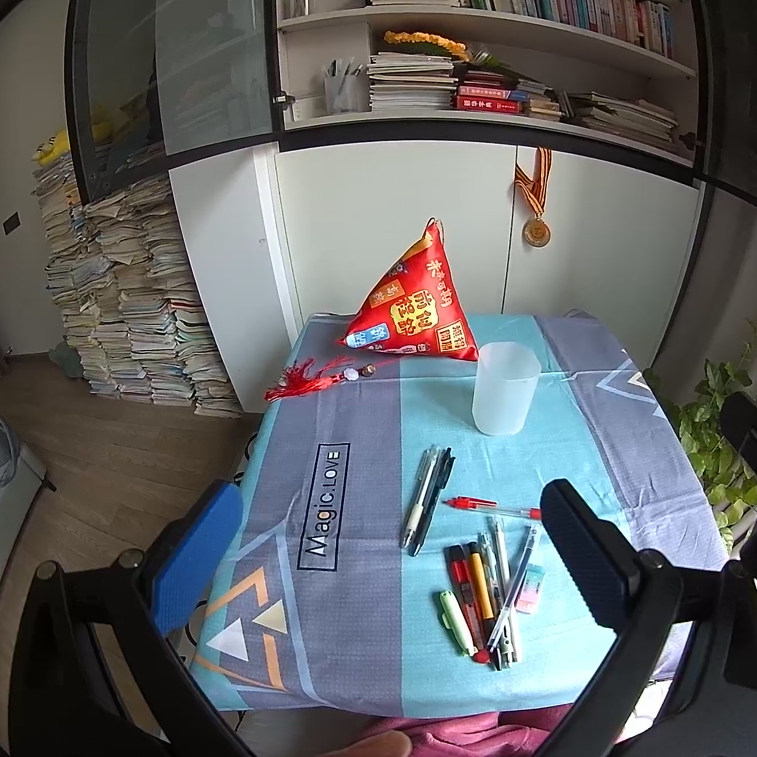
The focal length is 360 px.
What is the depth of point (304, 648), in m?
0.244
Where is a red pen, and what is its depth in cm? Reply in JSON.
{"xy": [457, 558], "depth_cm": 31.0}
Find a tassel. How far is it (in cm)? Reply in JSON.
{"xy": [295, 382], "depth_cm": 51.2}
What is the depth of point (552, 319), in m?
0.634
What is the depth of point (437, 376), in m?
0.520
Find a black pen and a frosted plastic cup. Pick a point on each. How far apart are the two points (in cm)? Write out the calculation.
Black pen: pixel (447, 458), depth ≈ 40.1 cm
Frosted plastic cup: pixel (509, 366), depth ≈ 42.6 cm
Difference across the image ≈ 13.3 cm
Depth difference = 42.6 - 40.1 = 2.5 cm
Distance = √(difference across the image² + depth difference²) = √(13.3² + 2.5²) = 13.5 cm
